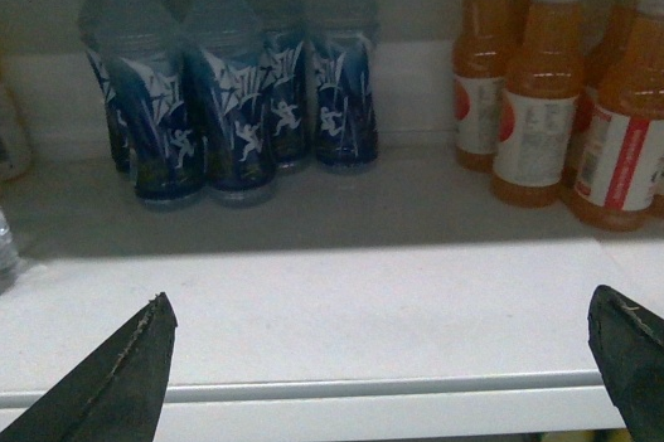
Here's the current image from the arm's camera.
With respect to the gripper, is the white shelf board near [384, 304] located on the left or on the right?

right

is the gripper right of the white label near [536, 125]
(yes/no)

no

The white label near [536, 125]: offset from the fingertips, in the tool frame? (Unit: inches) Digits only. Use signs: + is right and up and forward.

[6.5, -3.5, 13.1]

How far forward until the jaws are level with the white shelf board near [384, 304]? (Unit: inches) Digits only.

8.0

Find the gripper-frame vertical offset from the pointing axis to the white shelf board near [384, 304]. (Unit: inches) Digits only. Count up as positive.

-6.9

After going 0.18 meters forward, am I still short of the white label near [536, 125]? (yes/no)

yes

